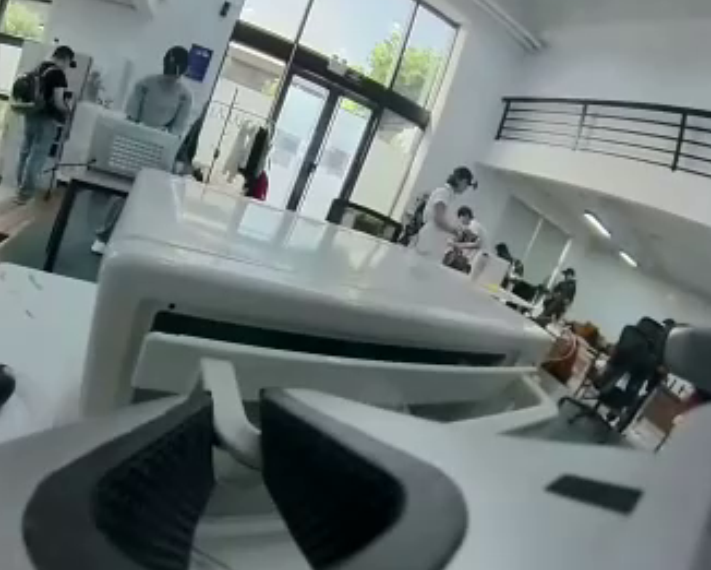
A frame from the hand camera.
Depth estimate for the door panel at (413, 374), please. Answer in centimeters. 17.9 centimeters
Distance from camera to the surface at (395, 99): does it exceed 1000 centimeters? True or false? false
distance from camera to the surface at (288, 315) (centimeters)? 16.7 centimeters
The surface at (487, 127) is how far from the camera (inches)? 216.5 inches
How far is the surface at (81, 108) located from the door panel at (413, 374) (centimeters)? 440.4 centimeters
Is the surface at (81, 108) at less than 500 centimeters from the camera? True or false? true
